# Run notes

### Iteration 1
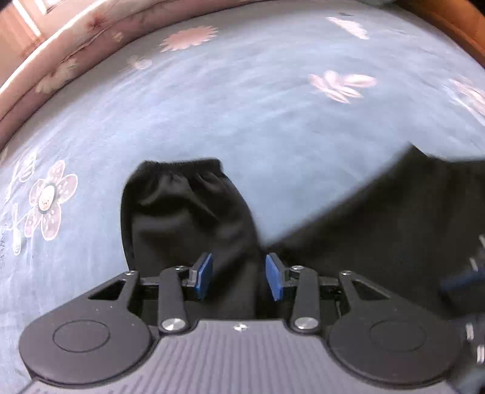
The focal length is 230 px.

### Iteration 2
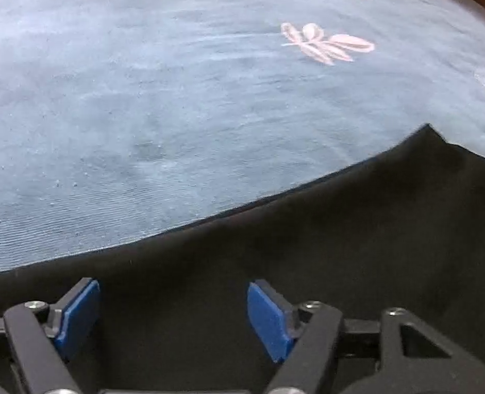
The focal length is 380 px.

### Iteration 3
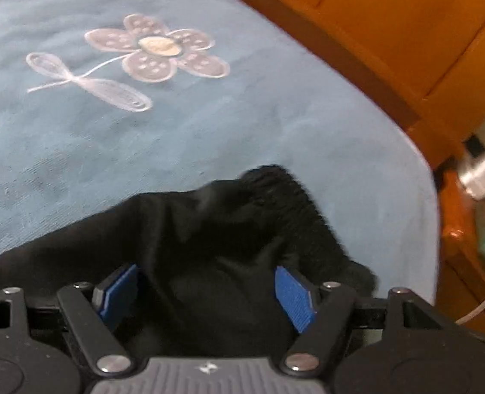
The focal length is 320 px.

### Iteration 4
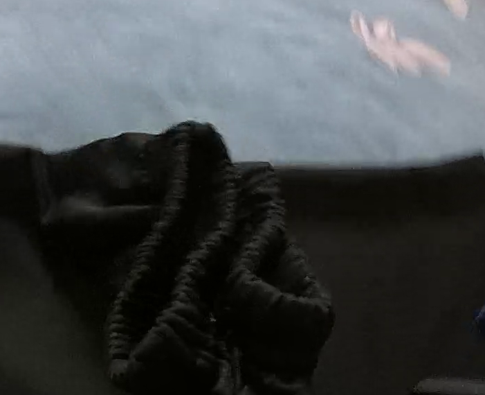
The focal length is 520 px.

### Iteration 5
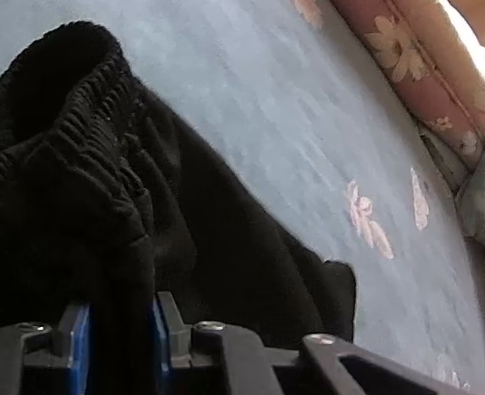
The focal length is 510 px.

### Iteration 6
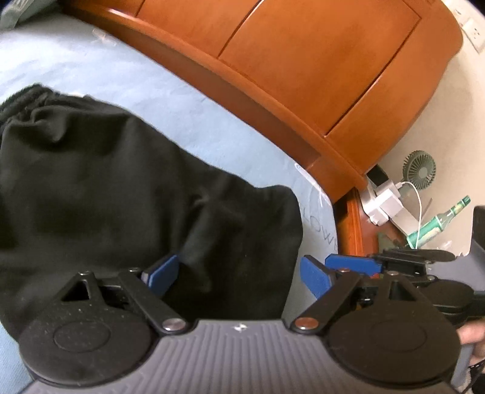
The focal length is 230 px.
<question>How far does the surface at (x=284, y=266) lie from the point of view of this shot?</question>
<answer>22.6 cm from the camera.</answer>
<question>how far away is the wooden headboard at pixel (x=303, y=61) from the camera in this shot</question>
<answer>Maybe 33.5 cm.</answer>
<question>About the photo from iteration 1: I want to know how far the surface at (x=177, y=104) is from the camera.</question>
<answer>32.0 cm or so.</answer>
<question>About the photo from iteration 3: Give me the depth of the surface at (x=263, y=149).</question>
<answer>30.2 cm or so.</answer>
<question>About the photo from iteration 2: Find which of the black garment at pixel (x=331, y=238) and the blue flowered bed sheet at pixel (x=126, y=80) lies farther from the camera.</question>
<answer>That would be the blue flowered bed sheet.</answer>
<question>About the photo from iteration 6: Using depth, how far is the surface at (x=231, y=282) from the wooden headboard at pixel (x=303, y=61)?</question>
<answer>Somewhere around 37.8 cm.</answer>
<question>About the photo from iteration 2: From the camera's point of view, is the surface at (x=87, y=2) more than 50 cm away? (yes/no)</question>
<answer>No</answer>
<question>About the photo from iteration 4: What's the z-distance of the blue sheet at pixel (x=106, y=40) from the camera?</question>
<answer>Close to 31.4 cm.</answer>
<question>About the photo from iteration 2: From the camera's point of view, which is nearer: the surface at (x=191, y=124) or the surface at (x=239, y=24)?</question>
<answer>The surface at (x=191, y=124), it seems.</answer>
